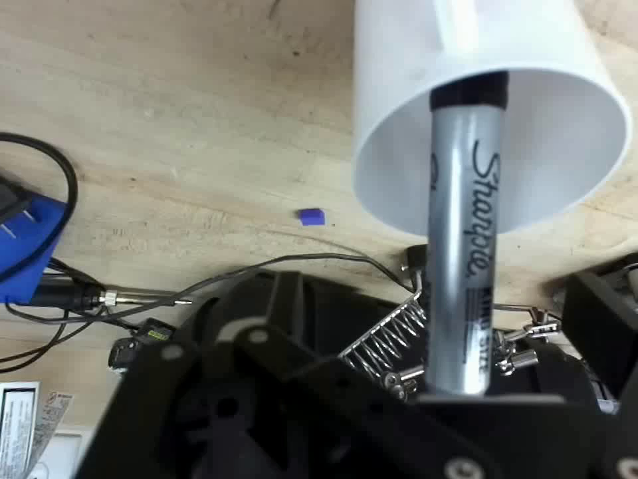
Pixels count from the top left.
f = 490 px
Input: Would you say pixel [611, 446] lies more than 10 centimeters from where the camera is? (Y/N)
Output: N
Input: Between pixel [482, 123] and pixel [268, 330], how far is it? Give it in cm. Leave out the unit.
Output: 7.9
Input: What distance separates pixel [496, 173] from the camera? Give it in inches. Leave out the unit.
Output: 5.3
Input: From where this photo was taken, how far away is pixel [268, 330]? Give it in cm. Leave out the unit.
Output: 11.9
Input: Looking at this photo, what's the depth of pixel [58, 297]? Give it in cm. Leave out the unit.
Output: 38.0
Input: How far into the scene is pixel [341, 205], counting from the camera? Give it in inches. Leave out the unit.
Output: 11.7
